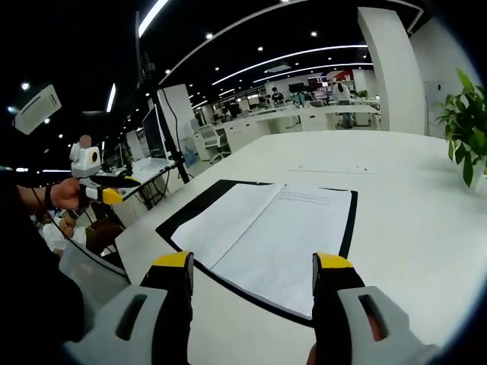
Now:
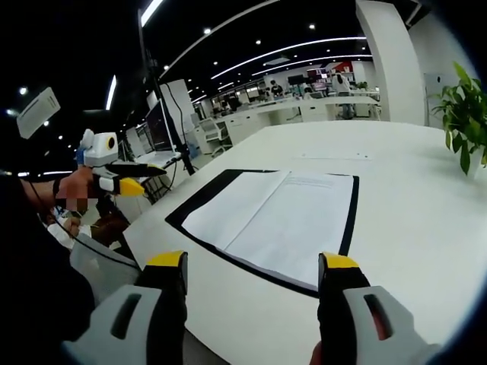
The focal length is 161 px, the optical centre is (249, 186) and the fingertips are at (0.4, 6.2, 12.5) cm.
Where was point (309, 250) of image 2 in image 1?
[301, 272]
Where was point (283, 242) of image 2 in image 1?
[273, 263]
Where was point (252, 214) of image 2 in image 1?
[242, 230]
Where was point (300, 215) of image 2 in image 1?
[293, 234]
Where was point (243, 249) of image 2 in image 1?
[231, 269]
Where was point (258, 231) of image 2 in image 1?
[248, 250]
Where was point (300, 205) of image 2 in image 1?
[293, 223]
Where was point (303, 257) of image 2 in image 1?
[294, 281]
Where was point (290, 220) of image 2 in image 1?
[282, 239]
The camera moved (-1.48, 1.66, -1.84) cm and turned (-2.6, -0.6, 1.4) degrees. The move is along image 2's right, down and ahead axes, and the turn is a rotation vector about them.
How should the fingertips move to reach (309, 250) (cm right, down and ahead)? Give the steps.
Same point in image 1: (301, 272)
Lens distortion: too large to triangulate
Depth by eye ~ 22.4 cm
Right of the camera ~ 9.3 cm
Down from the camera ~ 9.9 cm
Offset = (right, down, depth) - fingertips = (9.3, 9.9, 22.4) - (0.4, 6.2, 12.5) = (8.9, 3.7, 9.9) cm
Between the fingers? no
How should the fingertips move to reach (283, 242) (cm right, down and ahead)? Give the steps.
Same point in image 1: (273, 263)
Lens distortion: too large to triangulate
Depth by eye ~ 25.6 cm
Right of the camera ~ 5.7 cm
Down from the camera ~ 9.5 cm
Offset = (right, down, depth) - fingertips = (5.7, 9.5, 25.6) - (0.4, 6.2, 12.5) = (5.3, 3.3, 13.1) cm
Between the fingers? no
